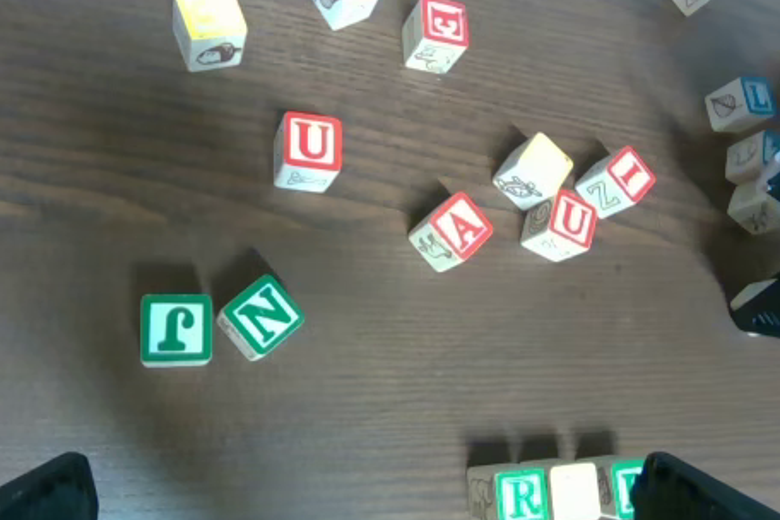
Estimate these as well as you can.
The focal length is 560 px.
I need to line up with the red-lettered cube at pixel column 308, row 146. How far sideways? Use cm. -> 2.6 centimetres left
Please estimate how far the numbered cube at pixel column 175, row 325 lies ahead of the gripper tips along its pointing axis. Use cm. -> around 14.3 centimetres
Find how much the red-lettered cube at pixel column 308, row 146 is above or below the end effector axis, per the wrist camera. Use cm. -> 1.3 centimetres up
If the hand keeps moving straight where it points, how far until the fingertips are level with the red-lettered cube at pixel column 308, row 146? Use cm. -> around 21.7 centimetres
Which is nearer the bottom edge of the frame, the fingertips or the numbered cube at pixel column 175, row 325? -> the fingertips
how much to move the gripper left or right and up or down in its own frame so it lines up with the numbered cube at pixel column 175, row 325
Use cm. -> 8.1 centimetres left and 5.0 centimetres down
